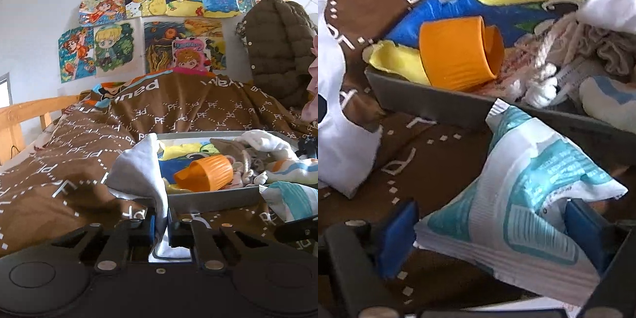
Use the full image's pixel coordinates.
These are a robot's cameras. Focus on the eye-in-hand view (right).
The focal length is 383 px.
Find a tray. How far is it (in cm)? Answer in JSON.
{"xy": [466, 111], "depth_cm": 24.2}
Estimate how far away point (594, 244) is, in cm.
10.1
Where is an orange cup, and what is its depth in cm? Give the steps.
Location: (458, 54)
Opposite edges: (458, 17), (466, 92)
Size in pixels = sqrt((466 - 458)^2 + (92 - 17)^2) = 75 px
Physical size ≈ 4.7 cm
Distance = focal length * physical size / size in pixels = 383 * 4.7 / 75 = 24.0 cm
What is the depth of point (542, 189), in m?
0.134
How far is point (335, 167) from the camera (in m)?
0.217
